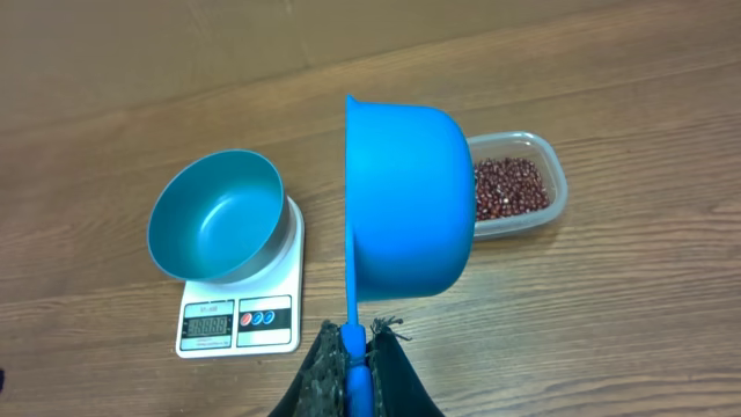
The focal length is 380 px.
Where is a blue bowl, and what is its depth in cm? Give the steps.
Pixel: (220, 213)
Edges: (214, 280), (221, 152)
Apparent size = √((221 - 214)² + (280 - 152)²) = 128 px
Physical size ≈ 15.7 cm
Distance = focal length × physical size / apparent size = 380 × 15.7 / 128 = 46.6 cm
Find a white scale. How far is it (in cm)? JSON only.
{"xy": [240, 316], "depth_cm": 44.3}
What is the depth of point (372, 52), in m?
0.66
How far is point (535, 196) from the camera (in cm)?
41.3
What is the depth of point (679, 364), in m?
0.35
